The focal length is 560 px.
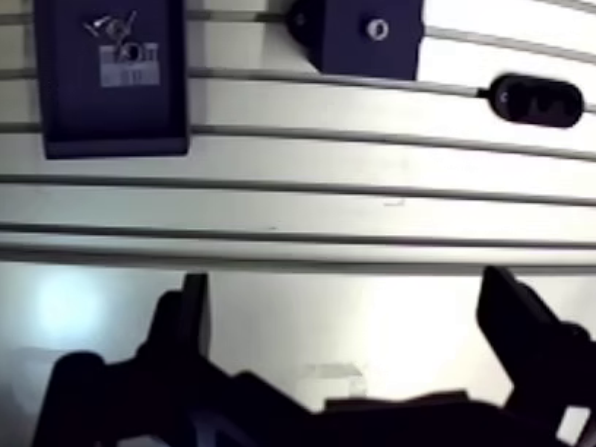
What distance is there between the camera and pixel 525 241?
1.829 ft

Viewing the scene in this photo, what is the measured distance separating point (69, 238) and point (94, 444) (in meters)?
0.452

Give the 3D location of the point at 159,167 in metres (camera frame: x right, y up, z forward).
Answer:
(-0.122, 0.050, 0.488)

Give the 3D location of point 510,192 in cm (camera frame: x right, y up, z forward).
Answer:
(21.3, 3.1, 53.2)

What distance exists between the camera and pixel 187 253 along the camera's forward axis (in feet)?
1.720

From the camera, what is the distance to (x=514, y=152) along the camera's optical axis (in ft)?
1.706

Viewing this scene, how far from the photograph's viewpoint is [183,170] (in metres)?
0.491

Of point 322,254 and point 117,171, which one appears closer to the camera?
point 117,171

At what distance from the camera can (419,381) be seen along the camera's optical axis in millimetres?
605

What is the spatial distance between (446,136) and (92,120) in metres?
0.318

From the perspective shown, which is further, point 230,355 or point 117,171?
point 230,355

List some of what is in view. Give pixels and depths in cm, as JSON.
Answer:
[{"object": "square block", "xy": [342, 46], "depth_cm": 39.4}, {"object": "flat plate", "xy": [111, 98], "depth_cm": 45.3}, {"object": "black cradle", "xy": [538, 98], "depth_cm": 46.5}, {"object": "slotted table", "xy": [291, 209], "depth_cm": 51.7}]

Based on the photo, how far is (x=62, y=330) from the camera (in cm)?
53.0

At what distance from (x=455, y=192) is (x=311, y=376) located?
0.242 metres

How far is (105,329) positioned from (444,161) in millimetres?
369

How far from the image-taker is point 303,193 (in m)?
0.512

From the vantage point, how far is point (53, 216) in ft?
1.623

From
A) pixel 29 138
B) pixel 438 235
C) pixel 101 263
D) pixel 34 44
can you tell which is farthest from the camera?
pixel 438 235
